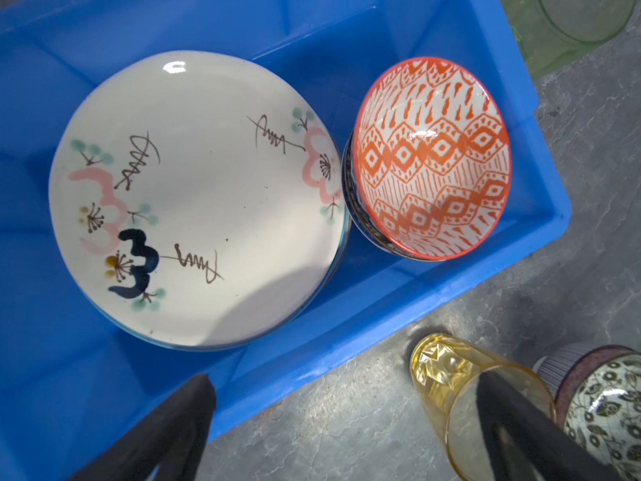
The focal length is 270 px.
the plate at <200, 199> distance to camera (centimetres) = 21.8
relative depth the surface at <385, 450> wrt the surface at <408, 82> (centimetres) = 10.1
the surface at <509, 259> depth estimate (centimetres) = 16.9
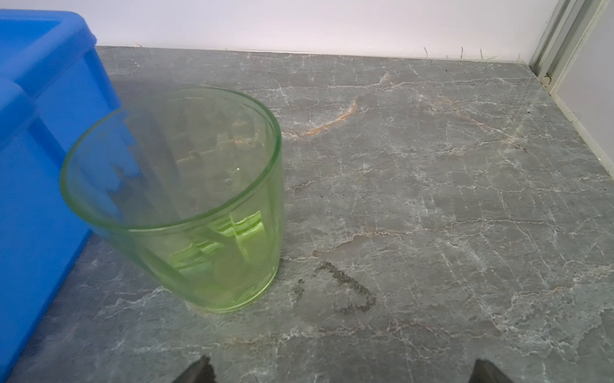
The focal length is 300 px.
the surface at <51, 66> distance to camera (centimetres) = 17.5
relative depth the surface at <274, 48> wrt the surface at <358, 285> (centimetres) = 24.4
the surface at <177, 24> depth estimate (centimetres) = 42.0
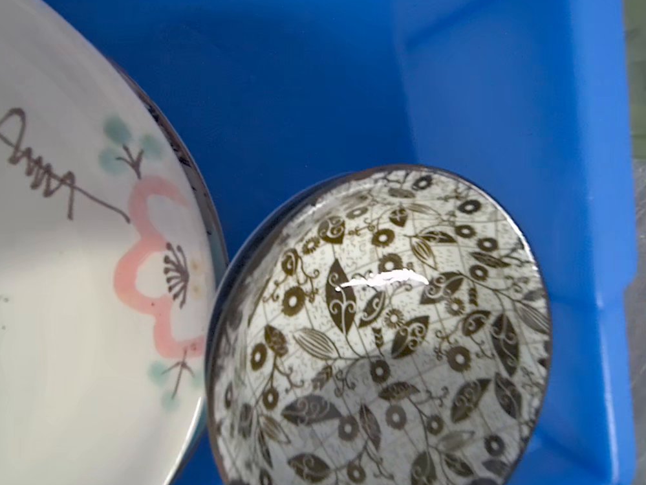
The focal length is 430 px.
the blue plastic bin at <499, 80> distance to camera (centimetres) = 14.6
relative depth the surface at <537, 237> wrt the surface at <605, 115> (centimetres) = 2.4
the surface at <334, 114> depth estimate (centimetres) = 19.5
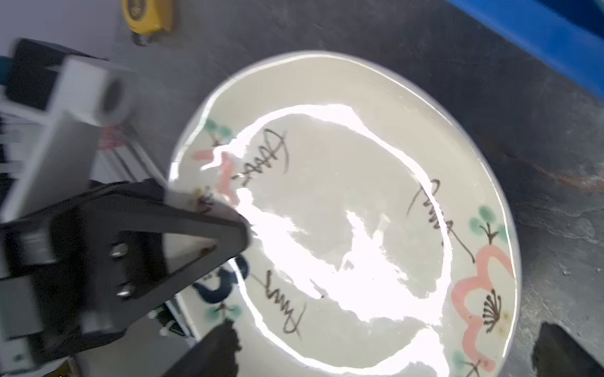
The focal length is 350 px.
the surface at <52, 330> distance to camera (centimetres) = 21.4
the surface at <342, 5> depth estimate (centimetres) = 24.5
